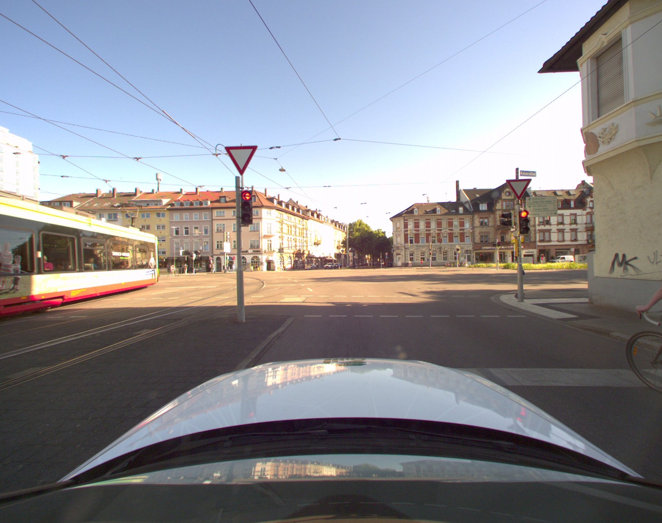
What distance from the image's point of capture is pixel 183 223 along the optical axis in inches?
2352

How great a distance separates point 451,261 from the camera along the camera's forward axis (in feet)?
184

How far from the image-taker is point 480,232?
55.9 m

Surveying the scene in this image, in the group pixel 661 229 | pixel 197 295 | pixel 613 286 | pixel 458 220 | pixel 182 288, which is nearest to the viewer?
pixel 661 229

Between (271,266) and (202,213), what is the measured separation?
19296mm

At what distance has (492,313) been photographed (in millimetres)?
7121

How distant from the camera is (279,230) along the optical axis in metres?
61.8

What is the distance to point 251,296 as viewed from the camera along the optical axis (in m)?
10.8

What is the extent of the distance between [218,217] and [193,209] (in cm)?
553

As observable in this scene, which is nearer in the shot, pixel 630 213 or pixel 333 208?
pixel 630 213

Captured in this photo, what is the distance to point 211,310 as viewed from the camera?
8049 millimetres

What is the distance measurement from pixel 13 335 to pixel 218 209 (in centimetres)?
5822

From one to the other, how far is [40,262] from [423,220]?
188 feet

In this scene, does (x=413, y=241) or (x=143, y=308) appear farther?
(x=413, y=241)

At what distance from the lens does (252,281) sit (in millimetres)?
19923

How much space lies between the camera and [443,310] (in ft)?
24.6

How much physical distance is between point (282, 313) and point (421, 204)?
5966cm

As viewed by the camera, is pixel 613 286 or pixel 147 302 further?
pixel 147 302

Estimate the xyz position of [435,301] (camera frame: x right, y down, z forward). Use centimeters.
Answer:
(373, 141, 907)

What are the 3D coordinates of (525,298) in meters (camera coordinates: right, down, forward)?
(7.18, 1.32, 9.28)

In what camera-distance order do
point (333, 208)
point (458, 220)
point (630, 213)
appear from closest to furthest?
point (630, 213), point (333, 208), point (458, 220)

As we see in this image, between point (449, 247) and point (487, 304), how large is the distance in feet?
172

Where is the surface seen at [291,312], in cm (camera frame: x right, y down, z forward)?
(-113, 145, 761)
